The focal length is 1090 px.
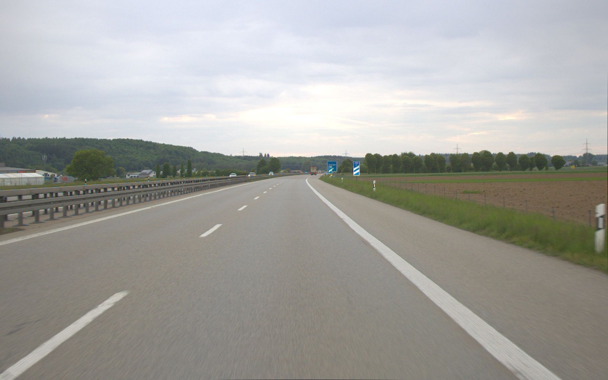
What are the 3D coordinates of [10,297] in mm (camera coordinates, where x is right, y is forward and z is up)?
(-3486, 12988, -1320)

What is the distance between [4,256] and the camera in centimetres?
1887

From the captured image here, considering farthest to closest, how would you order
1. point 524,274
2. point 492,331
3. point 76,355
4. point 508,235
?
point 508,235 > point 524,274 > point 492,331 > point 76,355

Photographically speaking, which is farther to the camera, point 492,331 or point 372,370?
point 492,331

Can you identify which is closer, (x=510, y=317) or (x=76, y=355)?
(x=76, y=355)

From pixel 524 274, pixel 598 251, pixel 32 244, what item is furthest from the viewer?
pixel 32 244

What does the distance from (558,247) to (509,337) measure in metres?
11.4

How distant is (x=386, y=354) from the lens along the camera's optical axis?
9093 mm

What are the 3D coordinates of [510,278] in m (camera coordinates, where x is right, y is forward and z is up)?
(3.03, 15.76, -1.33)

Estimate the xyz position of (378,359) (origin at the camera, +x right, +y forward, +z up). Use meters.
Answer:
(0.62, 8.86, -1.41)

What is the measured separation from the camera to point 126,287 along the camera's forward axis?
14.0m

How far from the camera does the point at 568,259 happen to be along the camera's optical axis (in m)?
19.3

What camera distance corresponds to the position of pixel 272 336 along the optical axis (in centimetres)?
1011

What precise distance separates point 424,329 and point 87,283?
222 inches

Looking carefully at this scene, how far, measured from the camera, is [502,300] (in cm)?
1312

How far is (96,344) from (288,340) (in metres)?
1.73

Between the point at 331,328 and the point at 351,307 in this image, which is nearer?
the point at 331,328

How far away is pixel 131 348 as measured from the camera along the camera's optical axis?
30.6 ft

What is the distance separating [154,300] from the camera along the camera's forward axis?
1273 centimetres

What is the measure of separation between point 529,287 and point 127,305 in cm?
554

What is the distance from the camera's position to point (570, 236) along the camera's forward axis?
809 inches

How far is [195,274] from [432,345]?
688cm

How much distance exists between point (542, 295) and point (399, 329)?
11.6 feet
